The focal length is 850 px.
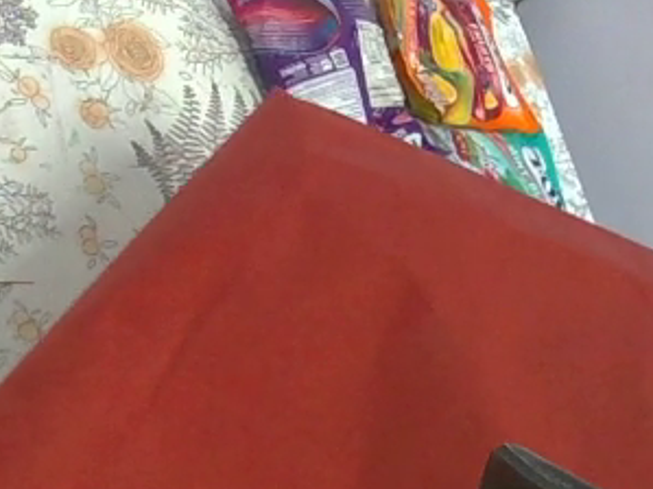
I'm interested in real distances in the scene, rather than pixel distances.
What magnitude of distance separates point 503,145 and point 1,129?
1.404 feet

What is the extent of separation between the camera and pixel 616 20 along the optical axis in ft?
2.84

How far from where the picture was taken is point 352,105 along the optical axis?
1.899 ft

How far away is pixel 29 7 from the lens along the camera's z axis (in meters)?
0.47

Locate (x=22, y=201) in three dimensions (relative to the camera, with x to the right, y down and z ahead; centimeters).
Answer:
(-15.1, -2.1, 41.7)

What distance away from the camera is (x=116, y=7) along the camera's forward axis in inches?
20.08

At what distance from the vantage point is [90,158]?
0.46 metres

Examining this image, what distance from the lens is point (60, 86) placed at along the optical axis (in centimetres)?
46.1

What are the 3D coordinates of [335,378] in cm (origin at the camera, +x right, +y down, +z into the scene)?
(0.3, 4.4, 27.8)

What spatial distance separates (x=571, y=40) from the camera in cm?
89.5

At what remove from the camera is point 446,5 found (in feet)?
2.37

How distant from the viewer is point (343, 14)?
597 mm

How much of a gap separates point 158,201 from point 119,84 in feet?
0.24

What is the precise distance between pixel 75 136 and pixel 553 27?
1.957 feet

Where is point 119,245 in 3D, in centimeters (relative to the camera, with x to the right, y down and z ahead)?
(-11.0, 0.1, 44.7)
